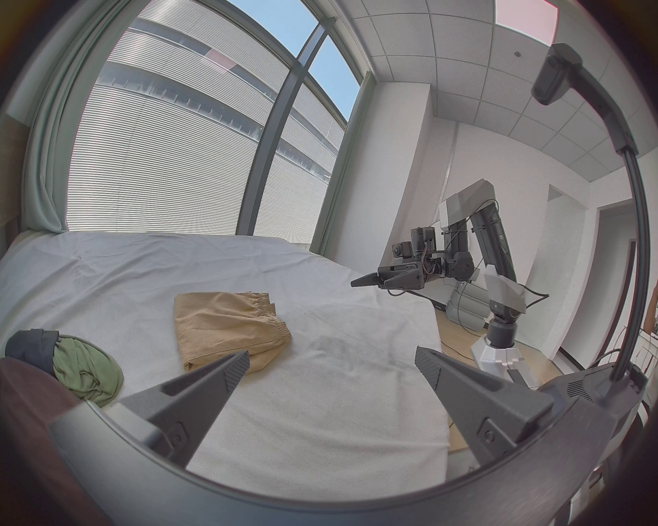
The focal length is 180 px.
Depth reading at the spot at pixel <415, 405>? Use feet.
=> 1.0
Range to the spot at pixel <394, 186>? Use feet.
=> 6.3
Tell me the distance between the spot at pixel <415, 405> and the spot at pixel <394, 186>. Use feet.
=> 6.9
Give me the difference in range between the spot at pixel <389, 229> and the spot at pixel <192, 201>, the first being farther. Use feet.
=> 3.3
